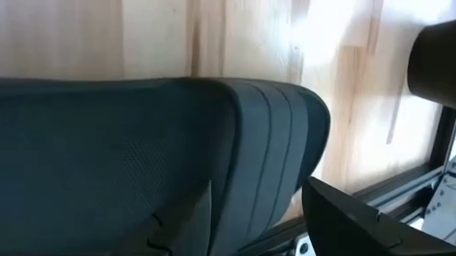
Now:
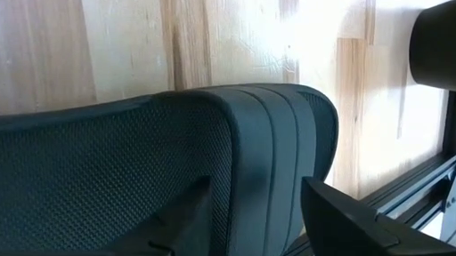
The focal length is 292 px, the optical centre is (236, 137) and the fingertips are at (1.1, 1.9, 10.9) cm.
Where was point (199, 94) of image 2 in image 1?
[215, 84]
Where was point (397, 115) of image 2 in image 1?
[390, 122]
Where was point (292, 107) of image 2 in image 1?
[290, 106]
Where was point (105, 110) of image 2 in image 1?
[129, 87]
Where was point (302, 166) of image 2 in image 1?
[290, 160]
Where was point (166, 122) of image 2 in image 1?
[180, 106]
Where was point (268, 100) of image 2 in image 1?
[271, 97]
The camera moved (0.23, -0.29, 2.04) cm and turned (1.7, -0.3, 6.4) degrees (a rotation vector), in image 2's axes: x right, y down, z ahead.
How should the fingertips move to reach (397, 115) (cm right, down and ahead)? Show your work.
Match in image 1: (390, 122)
Lens distortion: small
With the camera's turn undone = (390, 122) rotated by (-1.7, 0.3, -6.4) degrees = (389, 113)
Disparity in x = 389 - 397 = -8 px, too small to triangulate
Estimated depth ≈ 28.9 cm
Right of the camera ≈ 16.1 cm
Down from the camera ≈ -2.3 cm
From the fingertips = (right, down, depth) - fingertips = (16.1, -2.3, 28.9) - (1.1, 1.9, 10.9) = (15.0, -4.2, 18.0) cm
Between the fingers? no
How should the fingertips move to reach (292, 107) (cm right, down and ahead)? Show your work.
Match in image 1: (290, 106)
Lens distortion: small
With the camera's turn undone = (290, 106) rotated by (-1.7, 0.3, -6.4) degrees = (288, 109)
Disparity in x = 288 - 292 = -4 px, too small to triangulate
Estimated depth ≈ 13.9 cm
Right of the camera = (x - centre x) * depth / focal length = (292 - 236) * 13.9 / 292 = 2.7 cm
Down from the camera = (y - centre y) * depth / focal length = (107 - 137) * 13.9 / 292 = -1.4 cm
From the fingertips = (right, down, depth) - fingertips = (2.7, -1.4, 13.9) - (1.1, 1.9, 10.9) = (1.6, -3.3, 3.0) cm
Between the fingers? no
